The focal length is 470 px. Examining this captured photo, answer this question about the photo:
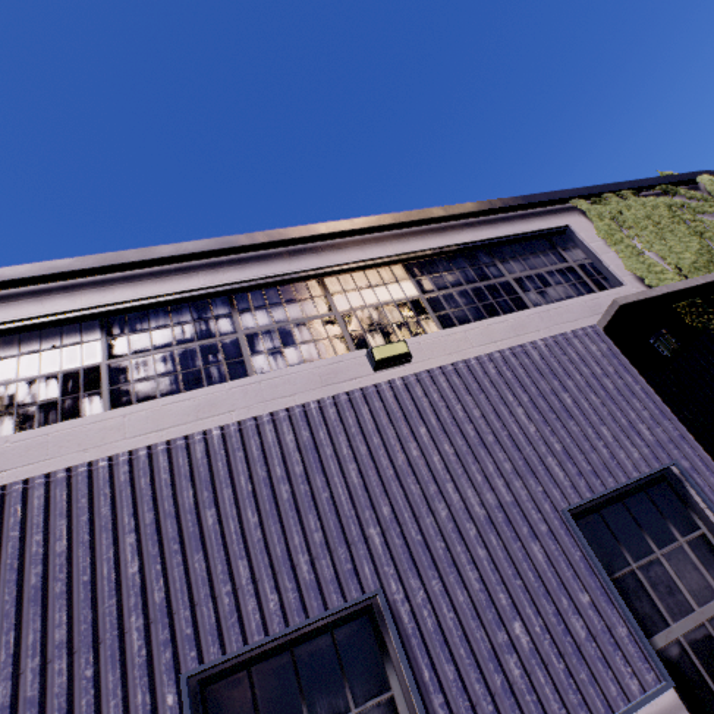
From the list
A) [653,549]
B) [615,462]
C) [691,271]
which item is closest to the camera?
[653,549]

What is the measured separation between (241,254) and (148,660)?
4.55 metres

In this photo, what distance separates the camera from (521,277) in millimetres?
6802

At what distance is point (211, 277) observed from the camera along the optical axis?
242 inches

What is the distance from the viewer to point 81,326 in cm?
573

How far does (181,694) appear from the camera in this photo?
3.59 metres

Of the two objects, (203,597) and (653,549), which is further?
(653,549)

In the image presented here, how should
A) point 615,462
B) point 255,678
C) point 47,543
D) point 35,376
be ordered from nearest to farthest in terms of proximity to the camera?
point 255,678 < point 47,543 < point 615,462 < point 35,376

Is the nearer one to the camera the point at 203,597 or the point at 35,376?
the point at 203,597

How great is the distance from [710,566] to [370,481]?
3.48 metres

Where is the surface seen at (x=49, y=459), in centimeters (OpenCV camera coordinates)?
(-278, 92, 460)

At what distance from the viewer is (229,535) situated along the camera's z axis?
14.0ft

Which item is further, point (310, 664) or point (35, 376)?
point (35, 376)

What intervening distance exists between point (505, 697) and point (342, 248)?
5344mm

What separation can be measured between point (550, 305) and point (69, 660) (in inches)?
242

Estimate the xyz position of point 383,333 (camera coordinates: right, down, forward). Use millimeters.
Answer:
(355, -312, 5962)

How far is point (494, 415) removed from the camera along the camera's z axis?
5.15 meters

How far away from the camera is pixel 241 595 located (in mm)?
3986

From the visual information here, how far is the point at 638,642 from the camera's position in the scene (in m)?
3.88

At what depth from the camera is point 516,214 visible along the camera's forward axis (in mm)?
7523

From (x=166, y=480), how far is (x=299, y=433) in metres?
1.27

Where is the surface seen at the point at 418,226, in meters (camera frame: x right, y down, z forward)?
(0.97, -2.03, 7.11)

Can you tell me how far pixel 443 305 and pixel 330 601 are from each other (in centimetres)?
387
